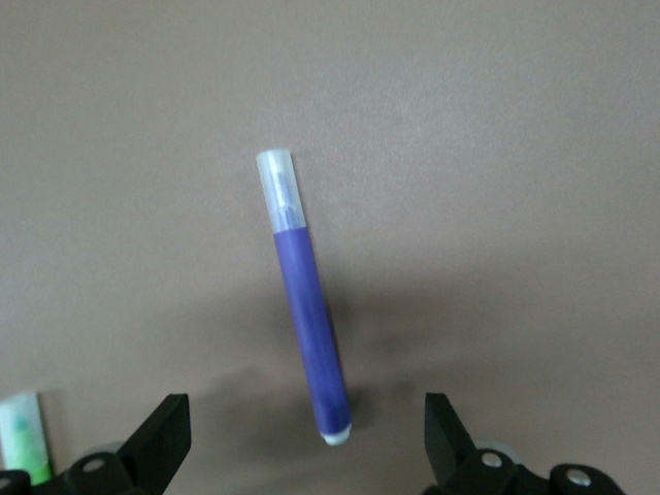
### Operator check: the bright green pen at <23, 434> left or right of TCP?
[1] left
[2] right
1

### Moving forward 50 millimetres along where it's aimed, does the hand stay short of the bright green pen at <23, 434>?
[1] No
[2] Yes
1

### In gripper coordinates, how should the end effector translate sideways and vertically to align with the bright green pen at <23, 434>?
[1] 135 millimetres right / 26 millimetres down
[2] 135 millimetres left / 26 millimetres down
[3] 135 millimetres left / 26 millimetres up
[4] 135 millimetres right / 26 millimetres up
2

